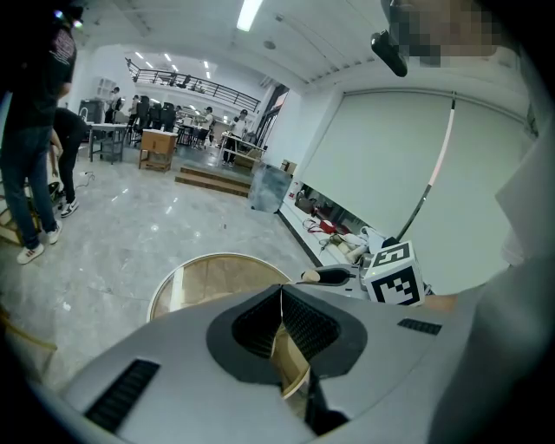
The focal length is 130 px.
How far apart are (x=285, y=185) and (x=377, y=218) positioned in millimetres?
1507

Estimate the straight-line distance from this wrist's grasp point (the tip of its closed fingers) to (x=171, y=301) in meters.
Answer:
0.499

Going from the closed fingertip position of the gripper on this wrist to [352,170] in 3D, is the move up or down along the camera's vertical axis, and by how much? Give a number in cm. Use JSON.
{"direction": "up", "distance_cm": 70.9}

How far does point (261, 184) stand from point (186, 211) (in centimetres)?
116.6

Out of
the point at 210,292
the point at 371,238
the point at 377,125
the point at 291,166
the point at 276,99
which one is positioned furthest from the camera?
the point at 276,99

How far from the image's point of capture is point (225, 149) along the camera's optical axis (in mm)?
2818

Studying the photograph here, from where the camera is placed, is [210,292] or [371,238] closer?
[210,292]

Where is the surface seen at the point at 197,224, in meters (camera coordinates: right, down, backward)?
(-0.898, 0.035, -1.317)

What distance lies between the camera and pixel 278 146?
9.377 ft

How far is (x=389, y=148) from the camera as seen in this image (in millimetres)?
1105

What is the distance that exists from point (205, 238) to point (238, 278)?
798 mm

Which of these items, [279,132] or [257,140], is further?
[257,140]

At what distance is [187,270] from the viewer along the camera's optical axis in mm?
443

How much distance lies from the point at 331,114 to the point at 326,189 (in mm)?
1367

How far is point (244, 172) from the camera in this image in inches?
133.70

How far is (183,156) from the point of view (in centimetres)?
253.3

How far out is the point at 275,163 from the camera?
112.59 inches

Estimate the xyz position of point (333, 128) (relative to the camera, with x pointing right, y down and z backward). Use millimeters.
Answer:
(889, -1502, -1787)

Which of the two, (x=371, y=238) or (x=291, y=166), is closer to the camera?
(x=371, y=238)

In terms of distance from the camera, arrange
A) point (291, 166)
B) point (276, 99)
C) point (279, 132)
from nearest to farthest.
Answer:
point (291, 166) → point (279, 132) → point (276, 99)

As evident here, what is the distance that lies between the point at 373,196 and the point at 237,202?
2.024 metres

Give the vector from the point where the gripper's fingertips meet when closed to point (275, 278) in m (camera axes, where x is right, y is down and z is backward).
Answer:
(-0.025, 0.244, -0.532)

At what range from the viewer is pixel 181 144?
3.671 metres

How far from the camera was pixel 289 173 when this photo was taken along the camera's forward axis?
2145 millimetres

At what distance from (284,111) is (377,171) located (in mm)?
3120

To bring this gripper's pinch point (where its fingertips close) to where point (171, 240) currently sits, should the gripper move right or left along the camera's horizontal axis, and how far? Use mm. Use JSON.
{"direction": "left", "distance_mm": 966}

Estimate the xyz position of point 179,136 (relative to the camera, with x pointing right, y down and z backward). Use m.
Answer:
(-3.503, -3.005, -3.532)
